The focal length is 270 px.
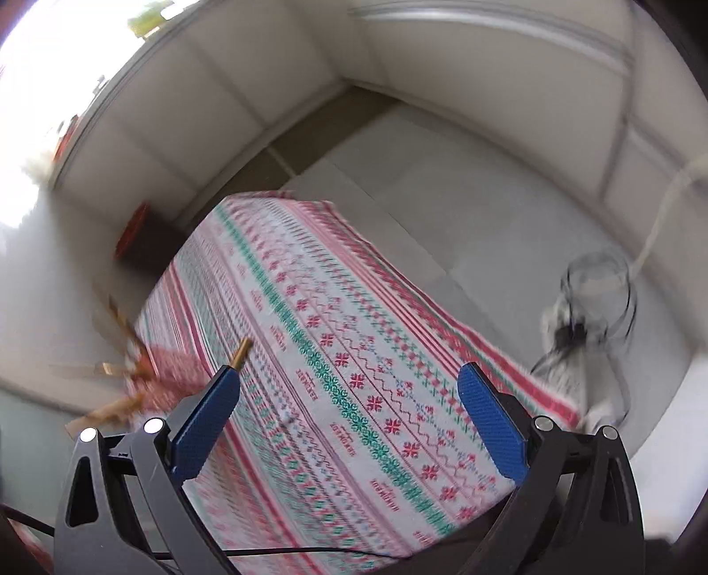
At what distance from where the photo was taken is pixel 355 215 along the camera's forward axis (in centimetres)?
68.3

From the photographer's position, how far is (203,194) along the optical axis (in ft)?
3.407

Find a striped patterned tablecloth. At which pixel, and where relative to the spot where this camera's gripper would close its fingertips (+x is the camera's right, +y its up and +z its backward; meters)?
(354, 354), offset (0.004, -0.024, -0.138)

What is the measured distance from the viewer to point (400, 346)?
0.250 metres

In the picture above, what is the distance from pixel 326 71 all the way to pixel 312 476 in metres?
1.289

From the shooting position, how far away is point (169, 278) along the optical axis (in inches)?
19.07

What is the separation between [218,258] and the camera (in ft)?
1.419

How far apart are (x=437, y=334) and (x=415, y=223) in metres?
0.411

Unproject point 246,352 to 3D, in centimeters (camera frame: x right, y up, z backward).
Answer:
(-13.4, -7.6, -33.0)

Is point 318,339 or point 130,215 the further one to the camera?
point 130,215

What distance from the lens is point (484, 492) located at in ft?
0.540

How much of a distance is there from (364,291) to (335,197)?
525 millimetres

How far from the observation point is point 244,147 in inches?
38.59

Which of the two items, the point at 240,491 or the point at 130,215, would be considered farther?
the point at 130,215

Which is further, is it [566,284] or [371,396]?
[566,284]

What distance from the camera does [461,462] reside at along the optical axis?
18.6 centimetres

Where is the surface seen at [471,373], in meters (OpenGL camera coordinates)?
(0.048, -0.031, -0.096)

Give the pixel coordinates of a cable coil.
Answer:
(593, 310)

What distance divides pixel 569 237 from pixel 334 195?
61.5 centimetres
